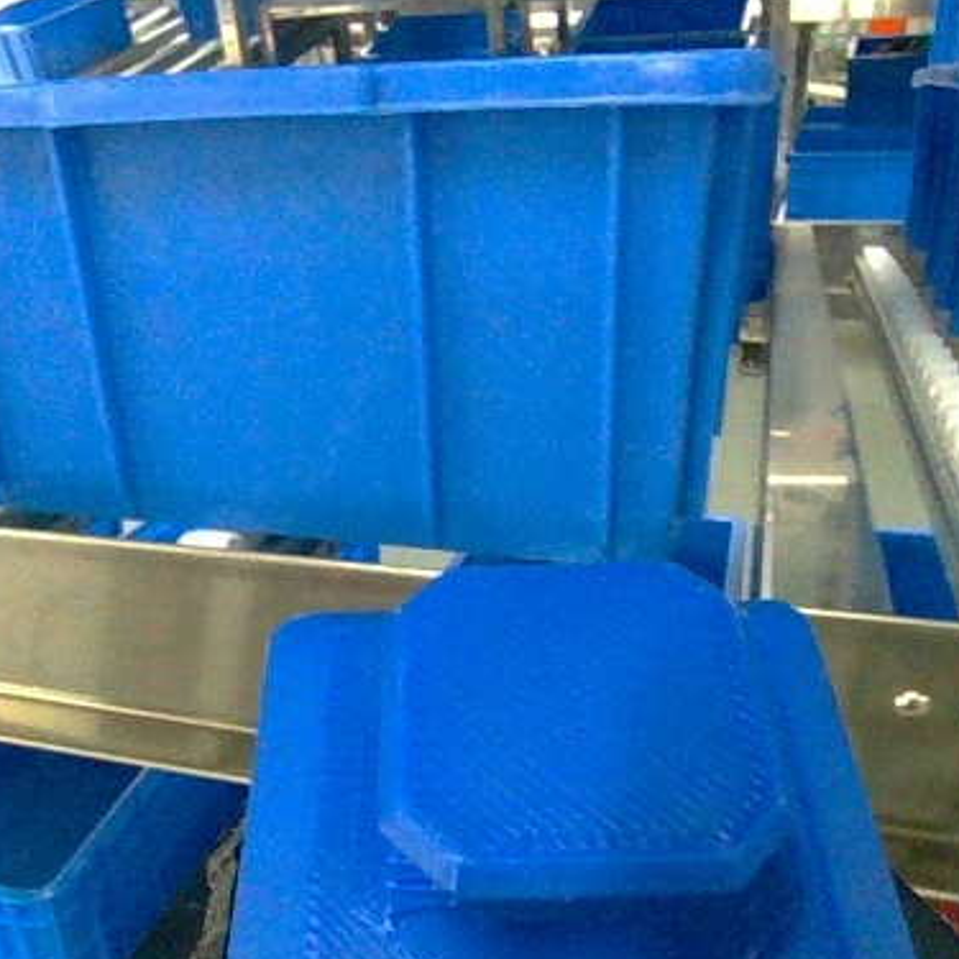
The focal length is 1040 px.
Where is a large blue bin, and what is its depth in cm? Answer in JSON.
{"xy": [389, 303], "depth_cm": 36.2}
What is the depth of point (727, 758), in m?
0.066
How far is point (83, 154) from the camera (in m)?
0.371
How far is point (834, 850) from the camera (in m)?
0.070
